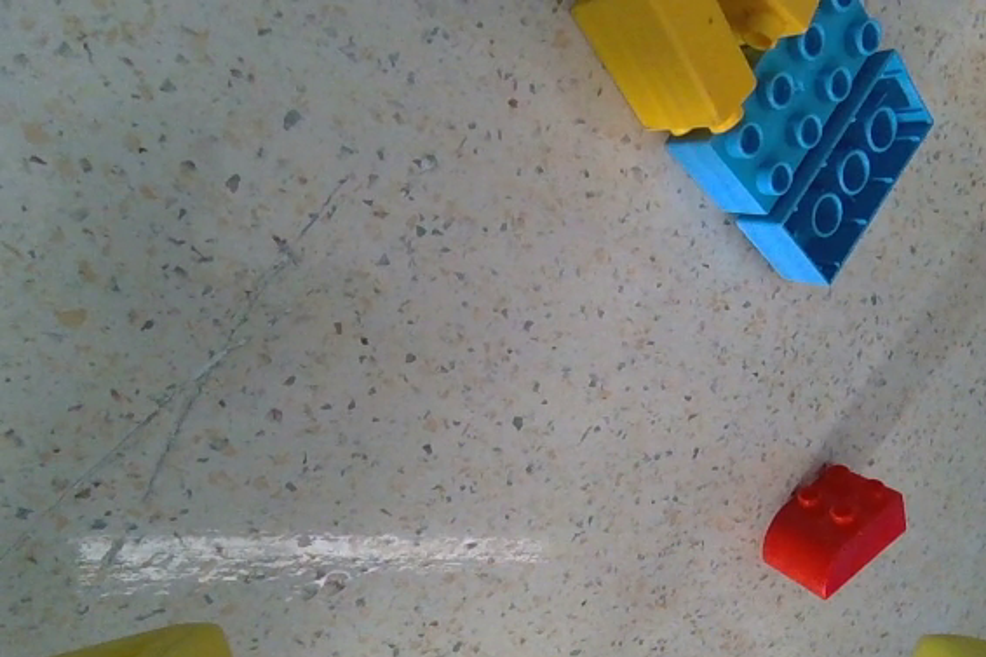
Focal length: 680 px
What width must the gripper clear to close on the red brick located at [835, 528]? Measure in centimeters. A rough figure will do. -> 5 centimeters.
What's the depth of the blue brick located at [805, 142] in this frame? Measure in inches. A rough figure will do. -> 8 inches.
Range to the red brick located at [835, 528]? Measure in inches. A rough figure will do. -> 10 inches.
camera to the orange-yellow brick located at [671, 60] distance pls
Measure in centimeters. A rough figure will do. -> 16 centimeters.
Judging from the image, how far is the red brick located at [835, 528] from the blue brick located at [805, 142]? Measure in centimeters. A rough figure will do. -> 14 centimeters.
